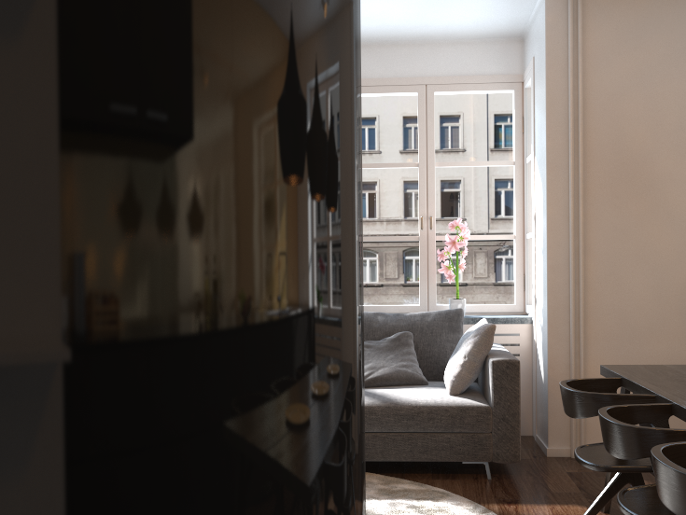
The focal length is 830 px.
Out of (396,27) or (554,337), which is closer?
(554,337)

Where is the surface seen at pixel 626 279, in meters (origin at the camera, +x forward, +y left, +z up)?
(4.91, -1.70, -0.13)

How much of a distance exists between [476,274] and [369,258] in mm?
8036

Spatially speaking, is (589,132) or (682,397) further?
(589,132)

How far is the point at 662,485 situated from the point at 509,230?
57.0 meters

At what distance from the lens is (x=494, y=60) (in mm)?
5942

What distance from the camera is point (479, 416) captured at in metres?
4.40

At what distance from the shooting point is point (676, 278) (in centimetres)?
488

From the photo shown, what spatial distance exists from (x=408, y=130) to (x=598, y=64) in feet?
185

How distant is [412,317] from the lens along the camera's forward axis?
5.37 metres

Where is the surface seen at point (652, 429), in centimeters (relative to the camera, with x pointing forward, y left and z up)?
(235, -90, -50)

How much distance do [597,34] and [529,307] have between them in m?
1.83

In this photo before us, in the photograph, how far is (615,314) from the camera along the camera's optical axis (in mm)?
4911

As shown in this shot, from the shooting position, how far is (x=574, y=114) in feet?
16.2

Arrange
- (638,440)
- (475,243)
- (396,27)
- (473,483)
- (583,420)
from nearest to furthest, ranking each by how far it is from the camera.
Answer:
(638,440) < (473,483) < (583,420) < (396,27) < (475,243)

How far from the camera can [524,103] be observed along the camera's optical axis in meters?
5.89

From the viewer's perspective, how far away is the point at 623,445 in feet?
7.96

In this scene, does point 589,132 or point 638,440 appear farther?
point 589,132

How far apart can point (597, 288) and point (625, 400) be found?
78.9 inches

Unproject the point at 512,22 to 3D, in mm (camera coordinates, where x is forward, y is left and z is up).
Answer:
(5566, -1142, 1572)

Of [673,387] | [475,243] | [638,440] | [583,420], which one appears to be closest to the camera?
[638,440]

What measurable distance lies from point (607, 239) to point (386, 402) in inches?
65.9

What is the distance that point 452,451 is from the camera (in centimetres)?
441
